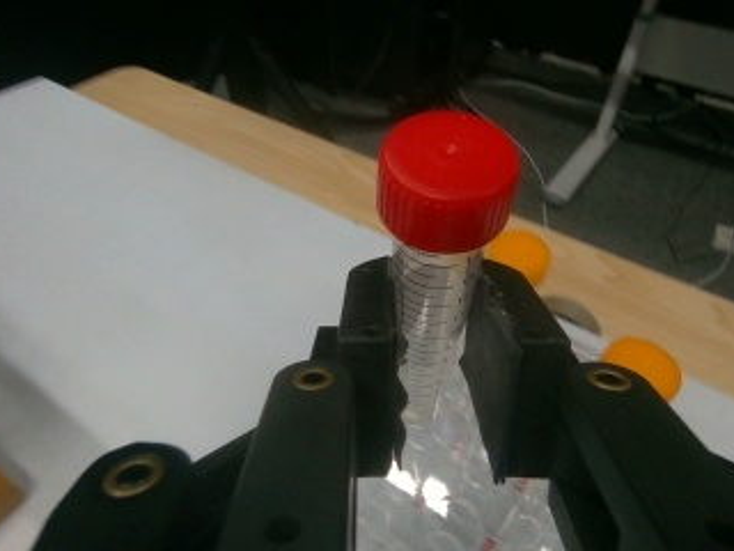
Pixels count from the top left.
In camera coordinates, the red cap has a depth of 67mm.
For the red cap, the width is 18mm.
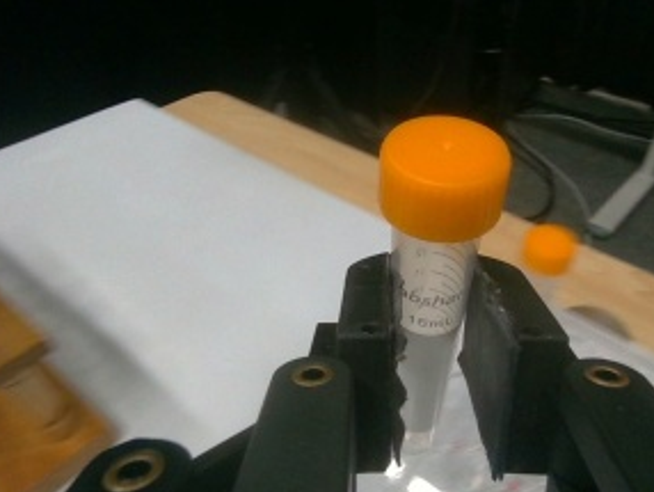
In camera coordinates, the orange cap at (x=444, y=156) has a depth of 63mm.
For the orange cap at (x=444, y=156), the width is 16mm.
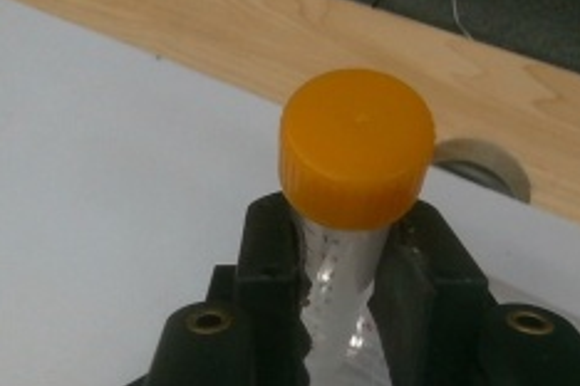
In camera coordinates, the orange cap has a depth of 57mm.
